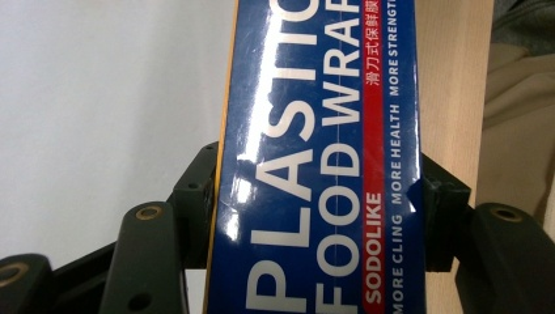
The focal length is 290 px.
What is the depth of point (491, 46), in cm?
26.8
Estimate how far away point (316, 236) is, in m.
0.072
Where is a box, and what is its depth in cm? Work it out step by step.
Location: (318, 237)
Edges: (220, 157), (419, 157)
Apparent span = 419 - 220 = 199 px
Real span ≈ 5.3 cm
Distance = focal length × real span / apparent span = 290 × 5.3 / 199 = 7.7 cm
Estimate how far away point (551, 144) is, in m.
0.195
